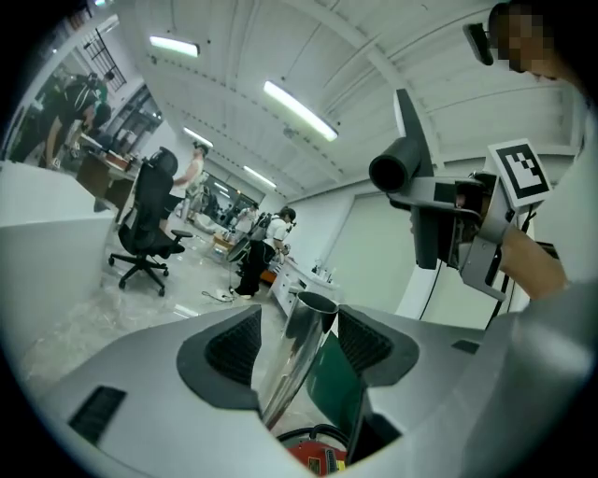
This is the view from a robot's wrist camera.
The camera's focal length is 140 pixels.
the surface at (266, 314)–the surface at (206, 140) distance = 5.0 m
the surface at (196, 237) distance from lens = 3.2 m
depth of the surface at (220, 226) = 4.6 m
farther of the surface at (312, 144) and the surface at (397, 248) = the surface at (312, 144)
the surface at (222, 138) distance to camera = 3.5 m
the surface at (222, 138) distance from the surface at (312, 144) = 3.1 m
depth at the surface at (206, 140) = 3.3 m
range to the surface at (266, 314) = 1.8 m
